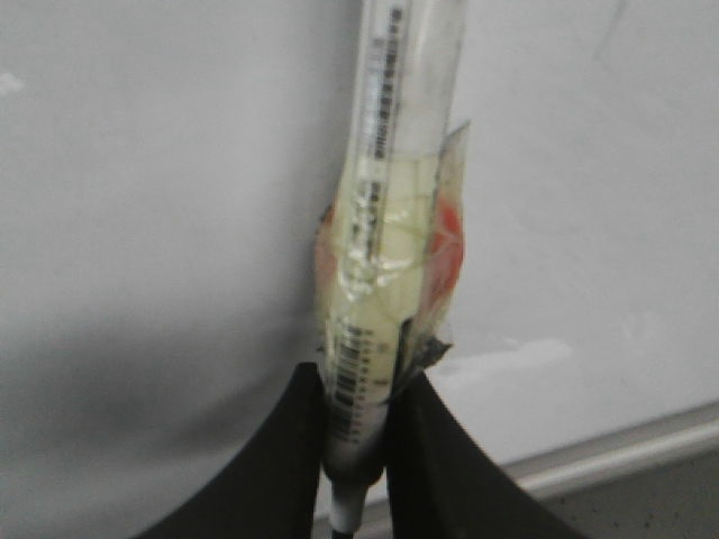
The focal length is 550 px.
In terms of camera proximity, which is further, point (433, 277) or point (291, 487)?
point (433, 277)

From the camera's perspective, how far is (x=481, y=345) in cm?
14.9

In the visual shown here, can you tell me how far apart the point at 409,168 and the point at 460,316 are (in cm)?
7.1

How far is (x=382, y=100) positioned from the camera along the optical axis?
0.079 m

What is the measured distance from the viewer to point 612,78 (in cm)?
12.2

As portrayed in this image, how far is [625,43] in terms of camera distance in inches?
4.67

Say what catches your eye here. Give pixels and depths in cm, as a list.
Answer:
- board (146, 168): 11.4 cm
- marker (388, 225): 8.5 cm

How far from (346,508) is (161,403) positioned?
5.6 cm

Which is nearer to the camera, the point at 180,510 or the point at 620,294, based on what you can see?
the point at 180,510

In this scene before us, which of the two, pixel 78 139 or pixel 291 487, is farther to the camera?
pixel 78 139

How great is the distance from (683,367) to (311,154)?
5.04 inches

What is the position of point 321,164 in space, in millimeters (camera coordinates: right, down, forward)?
(-8, -18, 118)

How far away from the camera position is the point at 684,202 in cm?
13.9

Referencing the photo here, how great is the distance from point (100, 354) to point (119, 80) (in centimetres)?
6.3

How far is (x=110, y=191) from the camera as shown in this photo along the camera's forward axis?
11.5 centimetres

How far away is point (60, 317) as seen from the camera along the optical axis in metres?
0.125

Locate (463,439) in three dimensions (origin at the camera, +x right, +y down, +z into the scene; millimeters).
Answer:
(16, 30, 85)

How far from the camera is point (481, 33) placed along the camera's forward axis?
11.3 centimetres
